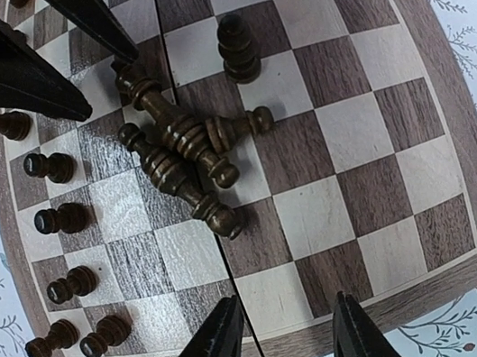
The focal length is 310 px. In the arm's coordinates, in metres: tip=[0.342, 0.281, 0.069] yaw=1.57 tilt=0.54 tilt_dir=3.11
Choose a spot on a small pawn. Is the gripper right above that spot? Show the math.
Small pawn: pixel (62, 334)
Spot straight below the gripper: (284, 278)
Gap right in the image ≈ -0.120 m
Gap up in the image ≈ -0.041 m
Image right, in the arm's axes = (cos(yaw), sin(yaw)) = (cos(1.57), sin(1.57)) = (0.001, 1.000)
Image up, in the arm's axes = (-sin(yaw), cos(yaw)) = (-1.000, 0.001)
Move = gap right × image right + gap up × image up = -0.120 × (0.001, 1.000) + (-0.041) × (-1.000, 0.001) = (0.041, -0.120) m
Target = tip + move = (0.342, 0.281) + (0.041, -0.120) = (0.383, 0.161) m
Length of the move = √(0.041² + (-0.120)²) = 0.127 m
Lined up (within 0.02 m)? 0.127 ≥ 0.02, so no
